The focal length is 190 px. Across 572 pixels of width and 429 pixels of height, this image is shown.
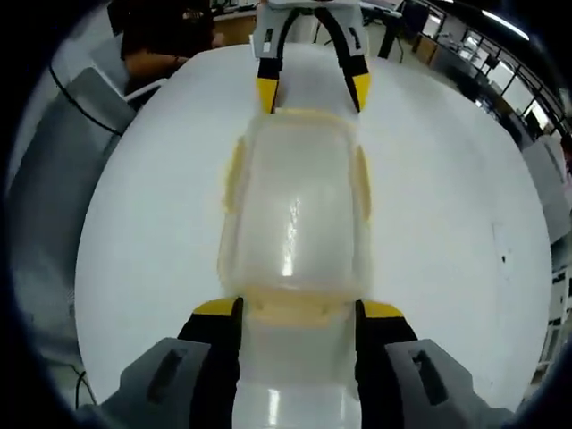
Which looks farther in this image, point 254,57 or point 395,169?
point 254,57

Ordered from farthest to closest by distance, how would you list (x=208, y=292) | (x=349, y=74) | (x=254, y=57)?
(x=254, y=57), (x=349, y=74), (x=208, y=292)

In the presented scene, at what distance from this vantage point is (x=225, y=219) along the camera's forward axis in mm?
143

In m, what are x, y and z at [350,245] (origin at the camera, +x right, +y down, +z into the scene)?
(0.044, 0.021, 0.138)

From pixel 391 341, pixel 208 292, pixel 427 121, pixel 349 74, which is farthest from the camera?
pixel 427 121

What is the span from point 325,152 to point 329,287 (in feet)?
0.393

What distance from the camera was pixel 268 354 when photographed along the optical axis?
108mm

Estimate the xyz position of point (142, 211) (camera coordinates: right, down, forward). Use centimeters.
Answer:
(-14.9, -0.6, 14.4)

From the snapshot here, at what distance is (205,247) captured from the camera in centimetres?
13.5

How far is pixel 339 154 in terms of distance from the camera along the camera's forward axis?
17.0 centimetres

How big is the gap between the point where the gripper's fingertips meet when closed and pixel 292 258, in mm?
29

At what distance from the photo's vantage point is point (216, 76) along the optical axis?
235 millimetres

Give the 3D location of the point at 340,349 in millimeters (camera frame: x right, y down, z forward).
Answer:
(34, 95, 110)

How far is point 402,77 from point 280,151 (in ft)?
1.192

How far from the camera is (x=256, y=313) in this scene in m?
0.119

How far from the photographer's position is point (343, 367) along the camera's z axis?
0.104 meters

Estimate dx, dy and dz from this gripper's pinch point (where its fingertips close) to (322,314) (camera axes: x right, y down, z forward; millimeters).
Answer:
(9, 12, -8)

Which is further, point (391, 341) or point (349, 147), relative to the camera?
point (349, 147)

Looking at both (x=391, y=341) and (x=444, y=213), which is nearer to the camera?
(x=391, y=341)

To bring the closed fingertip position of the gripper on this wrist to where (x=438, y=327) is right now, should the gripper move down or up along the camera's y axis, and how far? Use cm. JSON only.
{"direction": "down", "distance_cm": 4.4}

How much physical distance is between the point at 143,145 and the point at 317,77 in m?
0.269

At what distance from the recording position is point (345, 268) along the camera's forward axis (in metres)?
0.132

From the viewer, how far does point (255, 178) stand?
6.20 inches

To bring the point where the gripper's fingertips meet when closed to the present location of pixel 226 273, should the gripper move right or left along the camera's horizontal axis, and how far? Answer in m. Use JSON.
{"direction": "left", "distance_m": 0.060}

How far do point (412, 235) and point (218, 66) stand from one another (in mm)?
408

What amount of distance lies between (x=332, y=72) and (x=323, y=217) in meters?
0.264

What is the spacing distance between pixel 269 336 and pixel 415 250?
136 mm
